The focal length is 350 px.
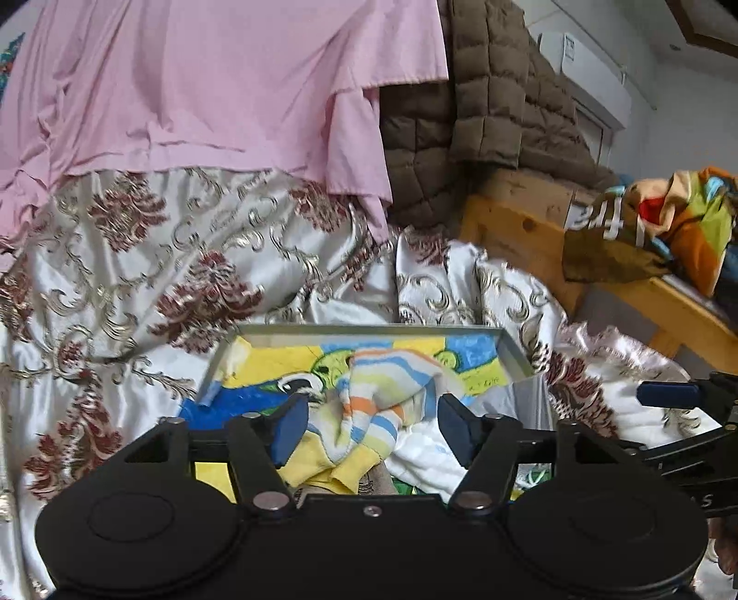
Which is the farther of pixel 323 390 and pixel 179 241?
pixel 179 241

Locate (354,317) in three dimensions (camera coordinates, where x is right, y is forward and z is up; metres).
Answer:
(-0.028, 0.494, 0.002)

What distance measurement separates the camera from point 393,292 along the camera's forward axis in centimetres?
57.7

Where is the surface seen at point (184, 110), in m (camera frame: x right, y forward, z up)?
(-0.458, 0.630, 0.506)

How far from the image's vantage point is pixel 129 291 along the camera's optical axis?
38.4cm

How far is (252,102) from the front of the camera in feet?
2.383

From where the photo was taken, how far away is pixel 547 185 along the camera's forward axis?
54.1 cm

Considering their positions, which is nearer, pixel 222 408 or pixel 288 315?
pixel 222 408

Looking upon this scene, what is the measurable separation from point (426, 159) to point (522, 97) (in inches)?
9.55

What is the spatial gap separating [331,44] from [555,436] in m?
1.003

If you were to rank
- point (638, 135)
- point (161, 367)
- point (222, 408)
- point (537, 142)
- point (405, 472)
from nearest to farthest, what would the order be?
point (405, 472) → point (222, 408) → point (161, 367) → point (537, 142) → point (638, 135)

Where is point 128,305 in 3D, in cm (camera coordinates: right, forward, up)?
(-32.2, 37.0, 1.8)

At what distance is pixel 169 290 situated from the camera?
0.390m

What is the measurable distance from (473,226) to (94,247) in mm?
689

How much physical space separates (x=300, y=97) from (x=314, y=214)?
0.461 m

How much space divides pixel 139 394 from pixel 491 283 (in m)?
0.484

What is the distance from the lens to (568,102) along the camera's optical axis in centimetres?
66.9

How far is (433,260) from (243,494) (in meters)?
0.533

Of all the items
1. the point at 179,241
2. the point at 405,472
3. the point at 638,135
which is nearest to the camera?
the point at 405,472

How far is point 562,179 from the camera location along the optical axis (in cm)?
62.4

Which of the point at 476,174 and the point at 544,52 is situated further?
the point at 544,52

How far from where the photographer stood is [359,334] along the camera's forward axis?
42.5 centimetres

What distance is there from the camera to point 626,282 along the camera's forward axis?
0.400 meters
